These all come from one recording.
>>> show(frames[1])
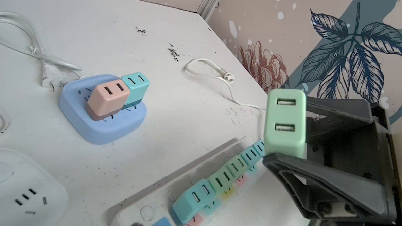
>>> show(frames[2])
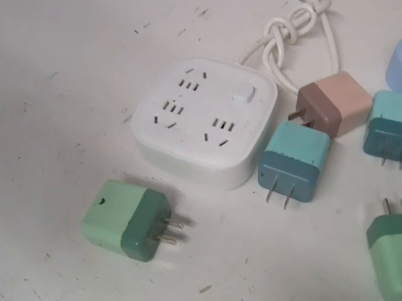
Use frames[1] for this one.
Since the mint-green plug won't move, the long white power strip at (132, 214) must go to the right in the image to meet it.
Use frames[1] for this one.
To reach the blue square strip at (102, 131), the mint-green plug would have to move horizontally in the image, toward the left.
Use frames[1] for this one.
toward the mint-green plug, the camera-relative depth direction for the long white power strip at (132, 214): closer
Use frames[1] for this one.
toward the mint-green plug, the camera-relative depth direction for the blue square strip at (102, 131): closer
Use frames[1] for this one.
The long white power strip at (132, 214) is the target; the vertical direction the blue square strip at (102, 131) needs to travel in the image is down.
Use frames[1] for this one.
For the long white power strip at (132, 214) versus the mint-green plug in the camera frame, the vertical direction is down.
